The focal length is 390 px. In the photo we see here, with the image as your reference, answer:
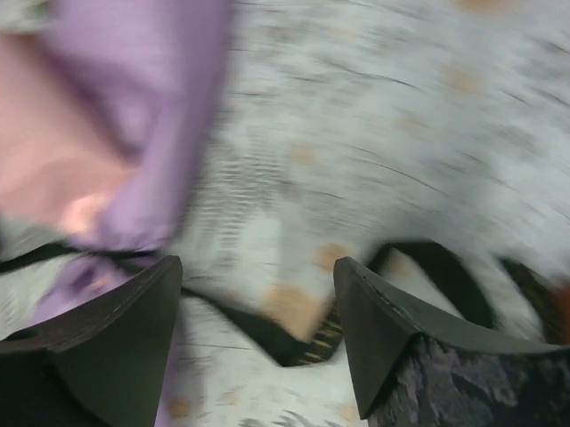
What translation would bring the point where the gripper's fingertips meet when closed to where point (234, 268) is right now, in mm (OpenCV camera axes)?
(-29, 23, 151)

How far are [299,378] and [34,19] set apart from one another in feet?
1.498

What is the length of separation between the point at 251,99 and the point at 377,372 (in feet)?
0.837

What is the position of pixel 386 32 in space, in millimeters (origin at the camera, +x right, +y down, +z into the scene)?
(72, -131, 284)

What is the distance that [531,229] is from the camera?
9.58 inches

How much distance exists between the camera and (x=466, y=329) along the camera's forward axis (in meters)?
0.082

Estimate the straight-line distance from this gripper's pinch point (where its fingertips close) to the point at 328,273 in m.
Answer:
0.137

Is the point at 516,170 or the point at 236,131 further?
the point at 236,131

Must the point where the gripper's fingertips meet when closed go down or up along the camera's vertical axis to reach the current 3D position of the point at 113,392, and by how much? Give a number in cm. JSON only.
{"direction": "down", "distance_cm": 2.0}

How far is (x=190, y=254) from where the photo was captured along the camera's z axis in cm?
31.3

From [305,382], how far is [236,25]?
0.289m

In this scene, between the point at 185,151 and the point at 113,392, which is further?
the point at 185,151

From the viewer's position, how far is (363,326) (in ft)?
0.366

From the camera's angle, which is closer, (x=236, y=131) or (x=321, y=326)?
(x=321, y=326)

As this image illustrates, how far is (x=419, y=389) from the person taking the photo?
0.242 ft

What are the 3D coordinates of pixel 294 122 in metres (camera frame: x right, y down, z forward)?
(0.007, -0.070, 0.298)

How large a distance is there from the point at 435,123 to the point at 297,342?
180 mm

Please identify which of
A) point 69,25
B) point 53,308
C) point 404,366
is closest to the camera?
point 404,366

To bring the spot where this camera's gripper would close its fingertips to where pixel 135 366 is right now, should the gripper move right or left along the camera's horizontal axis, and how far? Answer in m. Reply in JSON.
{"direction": "left", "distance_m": 0.027}

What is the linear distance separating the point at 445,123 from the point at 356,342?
196mm

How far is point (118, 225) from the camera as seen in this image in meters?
0.284

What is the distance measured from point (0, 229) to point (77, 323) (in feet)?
1.317

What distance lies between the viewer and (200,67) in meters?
0.265

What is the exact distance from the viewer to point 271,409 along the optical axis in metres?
0.279

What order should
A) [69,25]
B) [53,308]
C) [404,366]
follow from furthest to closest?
[53,308]
[69,25]
[404,366]

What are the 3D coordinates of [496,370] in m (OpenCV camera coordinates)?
(0.027, 0.020, 0.050)

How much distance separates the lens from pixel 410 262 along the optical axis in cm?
26.2
